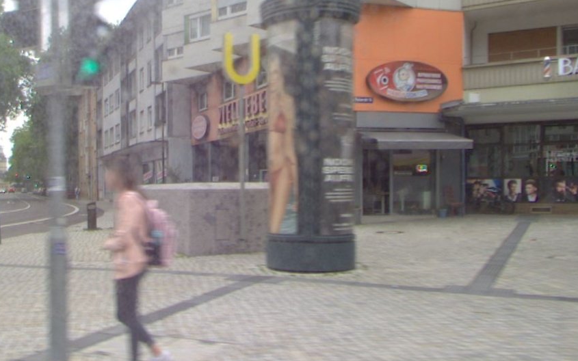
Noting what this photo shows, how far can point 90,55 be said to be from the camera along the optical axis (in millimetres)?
4877

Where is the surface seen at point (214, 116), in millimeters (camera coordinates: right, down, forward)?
(-3931, -3184, 34848)

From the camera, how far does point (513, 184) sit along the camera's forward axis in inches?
957

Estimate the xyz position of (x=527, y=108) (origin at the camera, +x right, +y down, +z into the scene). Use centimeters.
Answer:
(724, -213, 2232)

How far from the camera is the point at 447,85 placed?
23.9 meters

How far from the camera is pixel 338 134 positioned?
36.6 ft

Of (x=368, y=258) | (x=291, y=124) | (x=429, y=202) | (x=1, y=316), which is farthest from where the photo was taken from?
(x=429, y=202)

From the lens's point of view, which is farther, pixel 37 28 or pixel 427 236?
pixel 427 236

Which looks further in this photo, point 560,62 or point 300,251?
point 560,62

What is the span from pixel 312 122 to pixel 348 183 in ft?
3.83

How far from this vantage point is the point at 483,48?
85.9 feet

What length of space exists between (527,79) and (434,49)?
10.0 feet

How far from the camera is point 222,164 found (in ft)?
130

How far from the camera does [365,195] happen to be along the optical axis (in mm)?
25156

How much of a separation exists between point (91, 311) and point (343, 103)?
17.8 ft

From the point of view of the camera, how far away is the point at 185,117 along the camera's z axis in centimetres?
3896

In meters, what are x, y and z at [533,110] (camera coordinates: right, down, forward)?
(7.62, -2.11, 22.95)

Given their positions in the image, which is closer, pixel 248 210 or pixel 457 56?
pixel 248 210

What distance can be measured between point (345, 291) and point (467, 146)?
1390 centimetres

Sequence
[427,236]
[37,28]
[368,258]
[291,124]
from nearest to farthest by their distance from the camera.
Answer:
[37,28], [291,124], [368,258], [427,236]

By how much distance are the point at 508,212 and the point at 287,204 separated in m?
15.0

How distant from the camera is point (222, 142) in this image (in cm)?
3684

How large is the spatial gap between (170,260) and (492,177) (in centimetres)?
2093
